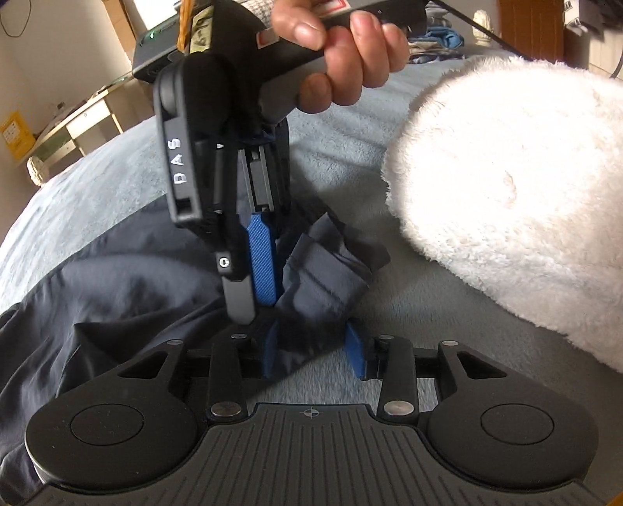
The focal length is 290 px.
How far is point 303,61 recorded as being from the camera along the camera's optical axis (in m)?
0.11

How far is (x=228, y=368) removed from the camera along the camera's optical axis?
0.08 meters

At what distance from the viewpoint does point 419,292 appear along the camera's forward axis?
15.7cm

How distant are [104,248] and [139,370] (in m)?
0.25

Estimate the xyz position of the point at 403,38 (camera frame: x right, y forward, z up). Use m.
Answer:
(0.043, 0.104, 0.103)

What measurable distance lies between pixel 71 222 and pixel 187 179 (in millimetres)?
412

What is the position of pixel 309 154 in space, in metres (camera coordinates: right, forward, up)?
(-0.002, 0.272, 0.100)

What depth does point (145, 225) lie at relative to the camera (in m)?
0.26

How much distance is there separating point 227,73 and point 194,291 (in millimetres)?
139

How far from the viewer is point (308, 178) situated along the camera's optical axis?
245 mm

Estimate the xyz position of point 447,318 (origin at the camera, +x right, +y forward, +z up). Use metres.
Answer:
(0.073, 0.143, -0.033)

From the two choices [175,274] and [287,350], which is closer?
[287,350]

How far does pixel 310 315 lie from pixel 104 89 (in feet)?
5.37

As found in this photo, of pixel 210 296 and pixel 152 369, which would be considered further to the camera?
pixel 210 296

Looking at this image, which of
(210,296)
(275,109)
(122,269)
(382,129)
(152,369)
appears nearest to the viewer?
(152,369)

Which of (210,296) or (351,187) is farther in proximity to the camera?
(351,187)

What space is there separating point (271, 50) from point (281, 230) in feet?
0.36

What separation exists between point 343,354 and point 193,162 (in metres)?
0.11

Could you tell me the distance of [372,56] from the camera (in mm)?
106

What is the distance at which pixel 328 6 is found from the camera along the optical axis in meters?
0.10

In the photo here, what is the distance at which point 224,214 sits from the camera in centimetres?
12.2

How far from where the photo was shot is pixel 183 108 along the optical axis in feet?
0.29

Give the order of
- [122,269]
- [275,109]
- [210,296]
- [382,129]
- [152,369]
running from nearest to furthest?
[152,369] → [275,109] → [210,296] → [122,269] → [382,129]
